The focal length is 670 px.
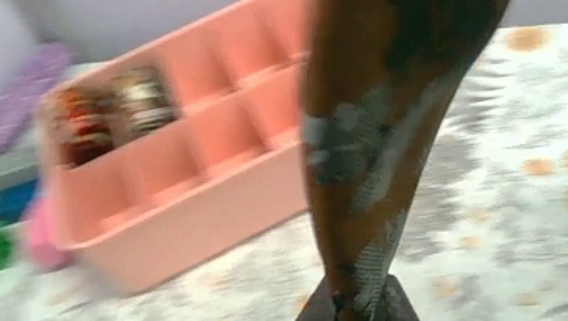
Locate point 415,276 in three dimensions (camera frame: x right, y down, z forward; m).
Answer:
(0.102, 0.089, 0.508)

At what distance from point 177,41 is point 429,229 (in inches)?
12.87

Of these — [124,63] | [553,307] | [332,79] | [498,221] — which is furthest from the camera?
[124,63]

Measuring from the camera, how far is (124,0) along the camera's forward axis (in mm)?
838

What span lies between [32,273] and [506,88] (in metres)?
0.476

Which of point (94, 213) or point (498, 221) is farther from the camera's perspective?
point (94, 213)

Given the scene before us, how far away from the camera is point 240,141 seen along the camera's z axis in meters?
0.652

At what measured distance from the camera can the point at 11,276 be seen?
65.7cm

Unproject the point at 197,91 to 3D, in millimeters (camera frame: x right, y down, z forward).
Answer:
(-87, -71, 727)

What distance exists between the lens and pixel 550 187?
1.723 ft

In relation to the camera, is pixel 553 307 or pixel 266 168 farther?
pixel 266 168

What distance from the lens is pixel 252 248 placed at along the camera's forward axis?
583 mm

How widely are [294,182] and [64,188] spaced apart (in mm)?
200

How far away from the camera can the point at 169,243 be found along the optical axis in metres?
0.556

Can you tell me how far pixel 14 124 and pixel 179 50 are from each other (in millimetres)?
227

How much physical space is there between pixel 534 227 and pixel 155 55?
40.6 centimetres

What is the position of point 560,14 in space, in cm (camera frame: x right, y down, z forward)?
(29.0, -15.3, 68.3)

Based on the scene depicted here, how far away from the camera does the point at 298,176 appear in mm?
557

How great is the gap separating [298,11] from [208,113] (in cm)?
16.3

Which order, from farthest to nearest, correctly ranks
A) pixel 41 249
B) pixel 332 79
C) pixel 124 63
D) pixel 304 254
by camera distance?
pixel 124 63 → pixel 41 249 → pixel 304 254 → pixel 332 79

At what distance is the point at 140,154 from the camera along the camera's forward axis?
0.625 m

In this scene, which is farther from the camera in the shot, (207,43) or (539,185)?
(207,43)

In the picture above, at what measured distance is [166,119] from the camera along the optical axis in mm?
638
